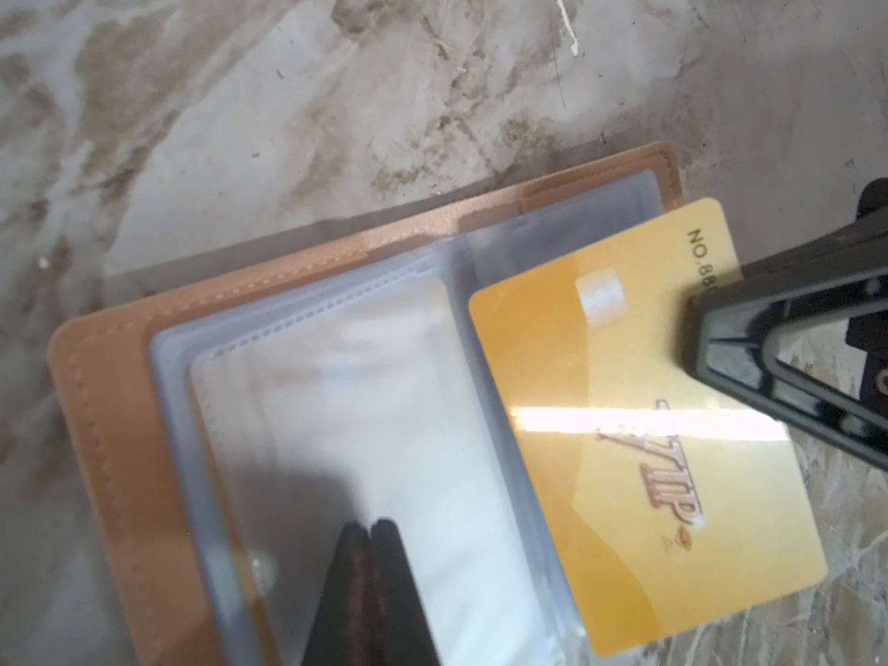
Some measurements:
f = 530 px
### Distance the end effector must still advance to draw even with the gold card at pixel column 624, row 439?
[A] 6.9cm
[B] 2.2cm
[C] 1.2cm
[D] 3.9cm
B

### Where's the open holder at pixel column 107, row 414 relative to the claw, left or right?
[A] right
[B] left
B

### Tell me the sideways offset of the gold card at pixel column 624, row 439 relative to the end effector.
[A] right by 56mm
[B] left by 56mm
A

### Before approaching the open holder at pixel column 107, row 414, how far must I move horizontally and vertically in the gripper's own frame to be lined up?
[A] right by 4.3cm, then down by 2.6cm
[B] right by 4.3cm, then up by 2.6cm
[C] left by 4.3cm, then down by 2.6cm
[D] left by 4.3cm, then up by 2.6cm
D

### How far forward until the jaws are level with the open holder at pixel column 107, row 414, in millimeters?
7mm.

